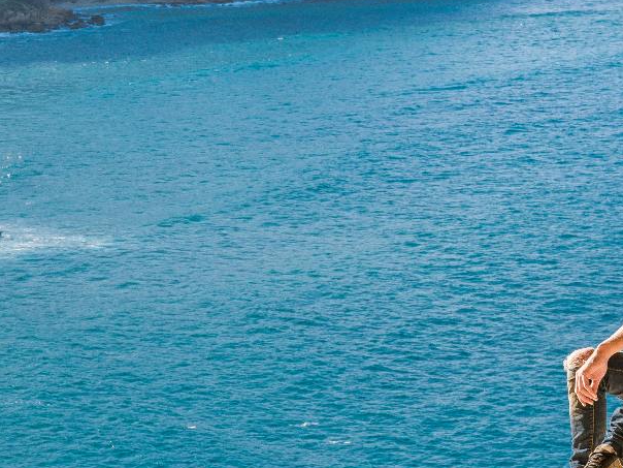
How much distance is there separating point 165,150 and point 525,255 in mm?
21845

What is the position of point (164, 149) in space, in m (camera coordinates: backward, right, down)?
(-64.12, -6.46, -3.72)

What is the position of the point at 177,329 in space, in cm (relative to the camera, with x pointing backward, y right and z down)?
(-4217, -386, 274)

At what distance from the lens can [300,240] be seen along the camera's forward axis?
5071 centimetres

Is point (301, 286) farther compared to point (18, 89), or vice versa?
point (18, 89)

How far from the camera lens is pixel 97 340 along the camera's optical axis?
41494mm

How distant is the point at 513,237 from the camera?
4910 centimetres

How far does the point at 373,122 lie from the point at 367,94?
5864 mm

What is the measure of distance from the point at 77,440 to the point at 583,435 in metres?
29.3

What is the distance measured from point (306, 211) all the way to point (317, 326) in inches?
491

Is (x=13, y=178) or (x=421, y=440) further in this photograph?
(x=13, y=178)

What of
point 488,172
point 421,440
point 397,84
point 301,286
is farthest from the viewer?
point 397,84

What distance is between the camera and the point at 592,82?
2872 inches

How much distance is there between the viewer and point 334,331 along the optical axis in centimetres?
4162

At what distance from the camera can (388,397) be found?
37.0 meters

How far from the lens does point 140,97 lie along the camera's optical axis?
74278 mm

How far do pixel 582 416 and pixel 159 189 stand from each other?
167 ft

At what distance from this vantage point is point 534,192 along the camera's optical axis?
54333mm

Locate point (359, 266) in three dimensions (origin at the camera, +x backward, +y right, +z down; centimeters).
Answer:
(-4699, 146, 101)

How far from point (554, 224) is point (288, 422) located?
1737cm

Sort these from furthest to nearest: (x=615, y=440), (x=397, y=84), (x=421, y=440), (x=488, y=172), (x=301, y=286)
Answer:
1. (x=397, y=84)
2. (x=488, y=172)
3. (x=301, y=286)
4. (x=421, y=440)
5. (x=615, y=440)

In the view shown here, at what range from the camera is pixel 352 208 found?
53.9m
